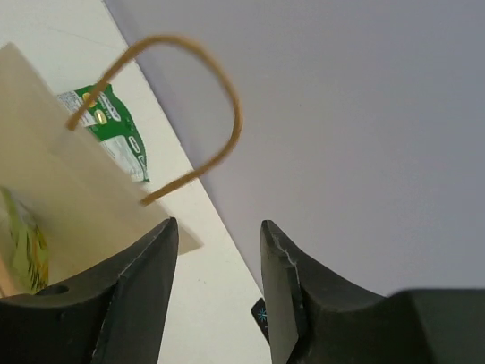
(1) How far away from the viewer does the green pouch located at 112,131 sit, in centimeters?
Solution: Approx. 39.2 cm
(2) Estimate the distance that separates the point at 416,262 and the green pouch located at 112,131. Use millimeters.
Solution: Approx. 371 mm
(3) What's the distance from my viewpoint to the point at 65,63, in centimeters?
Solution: Approx. 41.6 cm
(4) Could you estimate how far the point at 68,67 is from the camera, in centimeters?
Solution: Approx. 41.8 cm
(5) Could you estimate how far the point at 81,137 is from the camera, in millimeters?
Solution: Approx. 189 mm
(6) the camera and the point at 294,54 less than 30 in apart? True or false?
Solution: True
